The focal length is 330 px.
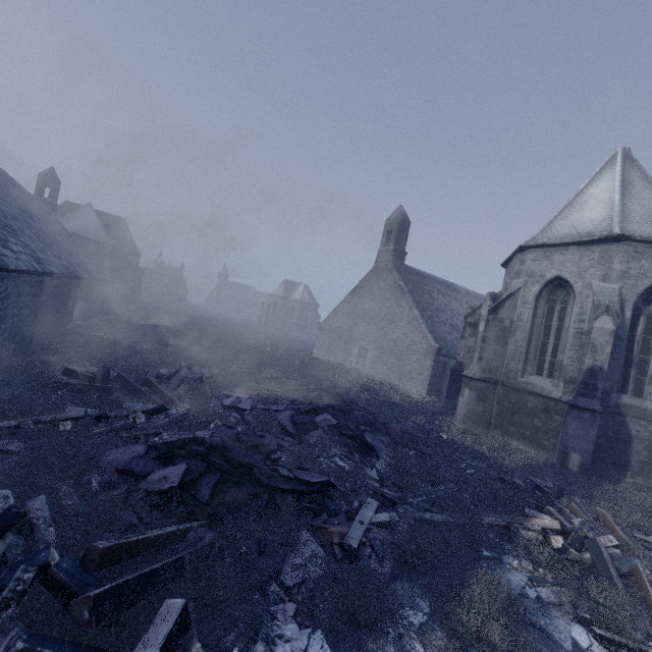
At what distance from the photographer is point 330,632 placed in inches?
123

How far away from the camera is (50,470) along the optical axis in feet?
14.2

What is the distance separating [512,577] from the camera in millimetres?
4660

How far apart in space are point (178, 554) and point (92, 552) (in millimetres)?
812

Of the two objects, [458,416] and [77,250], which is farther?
[77,250]

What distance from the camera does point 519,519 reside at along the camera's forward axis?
19.0 ft

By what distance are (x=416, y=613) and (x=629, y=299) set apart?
11254 mm

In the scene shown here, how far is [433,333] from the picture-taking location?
803 inches

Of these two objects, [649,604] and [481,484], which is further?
[481,484]

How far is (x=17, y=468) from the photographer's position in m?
4.21

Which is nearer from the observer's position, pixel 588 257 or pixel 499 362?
pixel 588 257

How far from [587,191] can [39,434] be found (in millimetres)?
17537

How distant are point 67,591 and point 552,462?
39.7 feet

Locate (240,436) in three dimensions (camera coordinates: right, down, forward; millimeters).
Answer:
(-1721, 2236, 6594)

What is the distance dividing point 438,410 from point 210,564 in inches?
612

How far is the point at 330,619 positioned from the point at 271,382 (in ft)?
39.5

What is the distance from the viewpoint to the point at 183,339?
21.6 meters

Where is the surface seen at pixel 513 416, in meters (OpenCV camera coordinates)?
(6.69, 3.21, 11.60)

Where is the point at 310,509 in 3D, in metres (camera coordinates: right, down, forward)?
(-0.25, 2.85, 5.06)

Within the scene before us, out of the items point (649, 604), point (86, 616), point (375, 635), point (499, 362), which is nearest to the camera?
point (86, 616)

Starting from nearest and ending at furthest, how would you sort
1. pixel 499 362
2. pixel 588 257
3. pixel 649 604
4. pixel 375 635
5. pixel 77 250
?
1. pixel 375 635
2. pixel 649 604
3. pixel 588 257
4. pixel 499 362
5. pixel 77 250

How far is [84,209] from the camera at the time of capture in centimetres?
4162

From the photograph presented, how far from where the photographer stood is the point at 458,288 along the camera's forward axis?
29.0m
